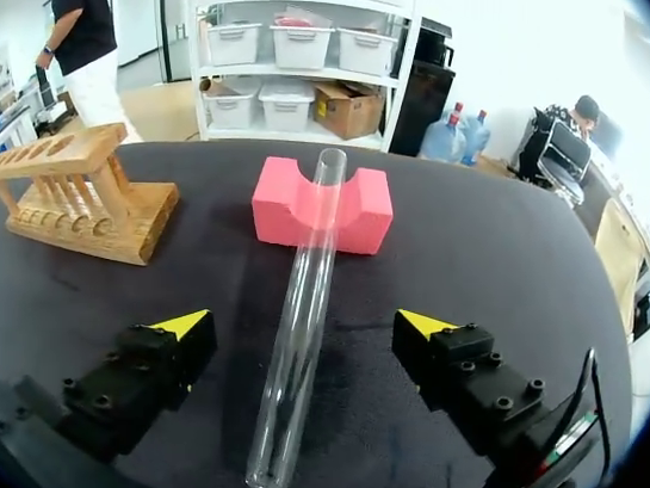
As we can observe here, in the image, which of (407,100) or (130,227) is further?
(407,100)

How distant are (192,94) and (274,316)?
2.92m

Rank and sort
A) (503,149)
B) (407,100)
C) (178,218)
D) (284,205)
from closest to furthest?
(284,205), (178,218), (407,100), (503,149)

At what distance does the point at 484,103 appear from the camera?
1.53 m

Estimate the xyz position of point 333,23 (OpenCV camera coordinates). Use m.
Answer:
(0.077, -1.392, 1.142)

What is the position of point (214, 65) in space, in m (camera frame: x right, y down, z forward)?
(-0.579, -0.940, 0.988)

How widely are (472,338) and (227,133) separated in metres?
1.58

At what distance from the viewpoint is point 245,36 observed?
0.87 meters

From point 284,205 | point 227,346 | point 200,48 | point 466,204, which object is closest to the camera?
point 227,346

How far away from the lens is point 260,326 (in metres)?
0.13

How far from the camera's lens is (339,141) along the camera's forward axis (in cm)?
139.6

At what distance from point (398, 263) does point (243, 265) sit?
101 mm

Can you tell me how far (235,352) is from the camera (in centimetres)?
11.6

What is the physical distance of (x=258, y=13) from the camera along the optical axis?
1.05m

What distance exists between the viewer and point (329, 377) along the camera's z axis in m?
0.12

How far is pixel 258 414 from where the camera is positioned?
0.10m

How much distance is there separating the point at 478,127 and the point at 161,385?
6.822ft

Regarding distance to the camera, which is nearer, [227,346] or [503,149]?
[227,346]

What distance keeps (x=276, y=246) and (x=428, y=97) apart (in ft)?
5.31

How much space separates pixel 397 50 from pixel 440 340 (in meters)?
1.52

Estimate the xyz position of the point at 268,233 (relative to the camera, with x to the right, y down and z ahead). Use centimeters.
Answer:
(-3.5, -0.7, 15.4)

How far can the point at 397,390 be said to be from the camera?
11.4 cm

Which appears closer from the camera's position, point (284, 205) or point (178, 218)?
point (284, 205)
